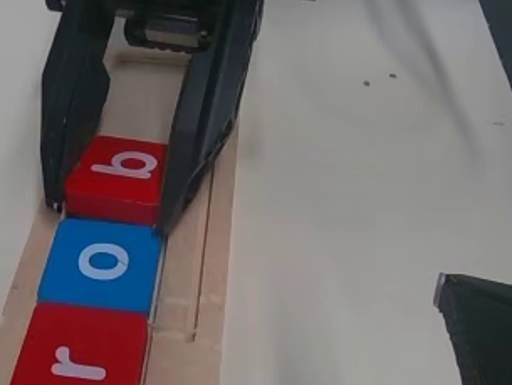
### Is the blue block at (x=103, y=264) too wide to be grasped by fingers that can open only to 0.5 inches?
yes

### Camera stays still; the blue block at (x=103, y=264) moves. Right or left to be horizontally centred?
right

